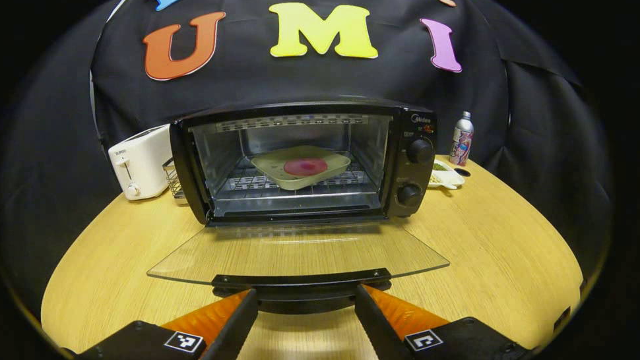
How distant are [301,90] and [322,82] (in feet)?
0.242

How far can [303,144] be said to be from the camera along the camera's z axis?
1.515 ft

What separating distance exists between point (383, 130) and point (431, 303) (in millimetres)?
247

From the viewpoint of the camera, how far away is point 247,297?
0.379ft

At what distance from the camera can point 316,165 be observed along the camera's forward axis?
0.351 metres

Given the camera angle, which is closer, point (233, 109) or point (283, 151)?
point (233, 109)

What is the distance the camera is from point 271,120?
22.4 centimetres

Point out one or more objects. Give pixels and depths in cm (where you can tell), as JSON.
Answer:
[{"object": "pale tray", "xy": [336, 161], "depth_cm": 36.2}, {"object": "toaster", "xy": [141, 163], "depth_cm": 32.3}, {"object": "counter", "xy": [501, 252]}, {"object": "food", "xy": [305, 167], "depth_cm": 34.4}]

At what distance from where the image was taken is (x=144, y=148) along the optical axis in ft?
1.059

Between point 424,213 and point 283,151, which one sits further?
point 283,151

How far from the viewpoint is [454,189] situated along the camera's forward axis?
1.363 feet

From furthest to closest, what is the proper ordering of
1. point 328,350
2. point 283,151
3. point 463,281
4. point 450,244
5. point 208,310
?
1. point 283,151
2. point 450,244
3. point 463,281
4. point 328,350
5. point 208,310

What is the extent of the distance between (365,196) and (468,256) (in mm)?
196

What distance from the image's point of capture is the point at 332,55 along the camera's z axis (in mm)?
571

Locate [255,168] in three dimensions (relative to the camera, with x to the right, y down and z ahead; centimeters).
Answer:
(-11.9, -2.6, 37.5)

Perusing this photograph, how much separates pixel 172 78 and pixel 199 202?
1.890 feet

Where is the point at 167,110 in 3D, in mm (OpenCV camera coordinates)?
(-490, -281, 527)

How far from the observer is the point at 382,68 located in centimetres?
60.9
